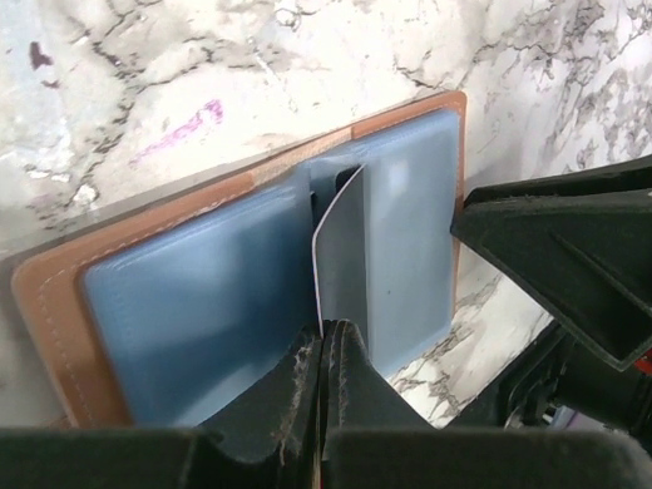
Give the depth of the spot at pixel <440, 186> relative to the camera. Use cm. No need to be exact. 20 cm
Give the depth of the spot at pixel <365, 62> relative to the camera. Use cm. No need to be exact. 17 cm
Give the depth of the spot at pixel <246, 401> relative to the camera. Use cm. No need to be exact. 9 cm
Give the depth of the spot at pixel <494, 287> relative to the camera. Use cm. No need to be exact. 29 cm
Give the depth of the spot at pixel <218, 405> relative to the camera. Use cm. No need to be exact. 15 cm
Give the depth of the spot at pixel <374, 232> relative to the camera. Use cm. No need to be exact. 18 cm
